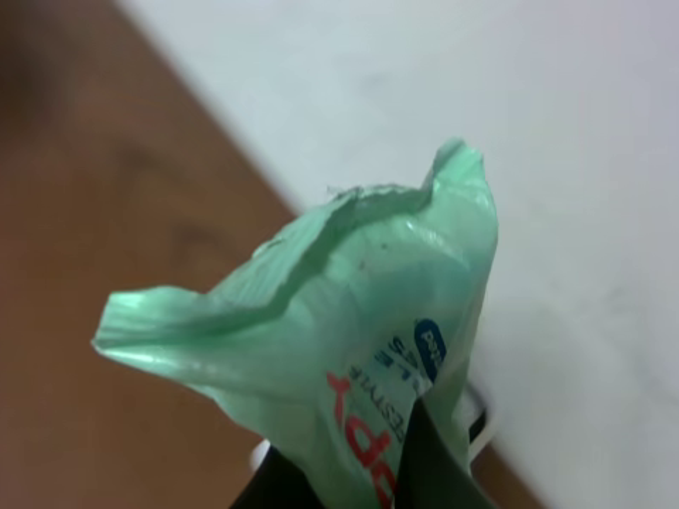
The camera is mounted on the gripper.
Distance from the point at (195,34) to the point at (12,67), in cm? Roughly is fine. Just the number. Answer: 16
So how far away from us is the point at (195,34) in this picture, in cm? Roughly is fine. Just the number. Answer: 43
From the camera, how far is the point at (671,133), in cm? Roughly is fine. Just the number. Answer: 21
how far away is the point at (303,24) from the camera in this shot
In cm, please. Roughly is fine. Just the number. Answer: 33
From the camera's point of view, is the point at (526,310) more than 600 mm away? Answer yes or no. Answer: No
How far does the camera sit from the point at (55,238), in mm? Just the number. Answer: 322
